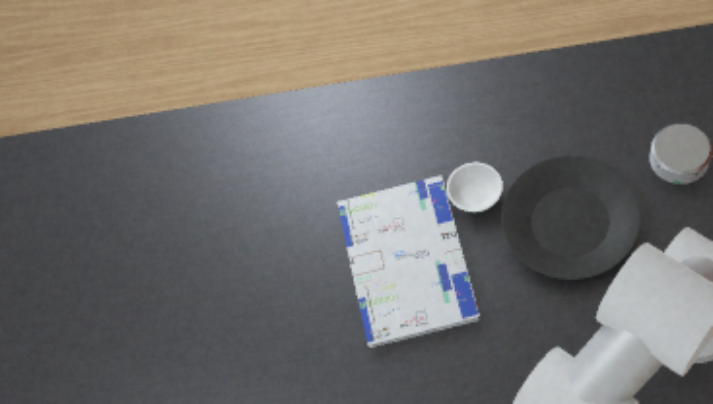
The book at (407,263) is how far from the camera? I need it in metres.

1.35 meters

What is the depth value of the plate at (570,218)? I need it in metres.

1.34 meters

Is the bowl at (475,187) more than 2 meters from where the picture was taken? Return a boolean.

false

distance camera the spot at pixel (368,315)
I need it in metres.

1.32 meters

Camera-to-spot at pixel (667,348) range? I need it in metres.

0.94 meters

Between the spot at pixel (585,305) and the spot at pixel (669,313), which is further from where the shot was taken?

the spot at pixel (585,305)

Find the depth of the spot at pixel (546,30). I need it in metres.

2.25 meters

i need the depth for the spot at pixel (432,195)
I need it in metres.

1.39 meters

